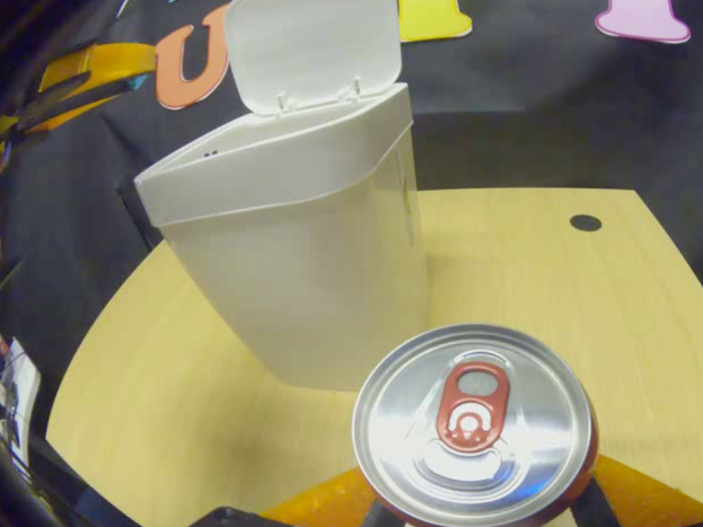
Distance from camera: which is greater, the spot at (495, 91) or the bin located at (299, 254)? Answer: The spot at (495, 91).
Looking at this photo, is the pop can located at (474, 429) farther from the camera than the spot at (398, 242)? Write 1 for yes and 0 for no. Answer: 0
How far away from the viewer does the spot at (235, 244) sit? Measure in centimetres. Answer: 26 centimetres.
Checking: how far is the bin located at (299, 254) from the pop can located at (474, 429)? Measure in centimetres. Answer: 19 centimetres.
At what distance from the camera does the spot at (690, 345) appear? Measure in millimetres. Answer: 255 millimetres.
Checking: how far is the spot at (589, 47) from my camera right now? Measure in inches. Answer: 16 inches.
